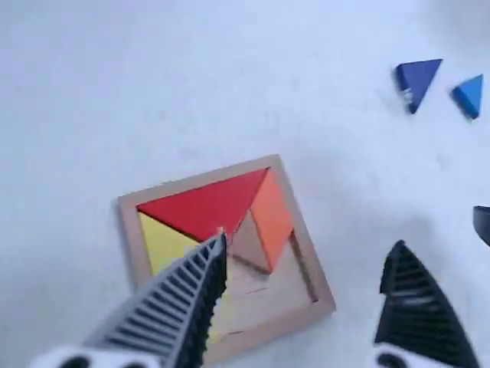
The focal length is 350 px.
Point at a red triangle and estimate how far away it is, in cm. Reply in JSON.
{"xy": [204, 205], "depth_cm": 22.9}
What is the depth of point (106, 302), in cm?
21.1
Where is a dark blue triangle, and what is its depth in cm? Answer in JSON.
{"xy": [418, 80], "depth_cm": 27.9}
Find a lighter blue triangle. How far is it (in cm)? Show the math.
Location: (468, 94)
Edge pixels: (450, 94), (480, 97)
Size in pixels = sqrt((480 - 450)**2 + (97 - 94)**2) = 30 px
Real size ~ 2.3 cm
Depth = focal length * real size / size in pixels = 350 * 2.3 / 30 = 26.8 cm
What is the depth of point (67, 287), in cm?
21.1
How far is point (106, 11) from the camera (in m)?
0.264
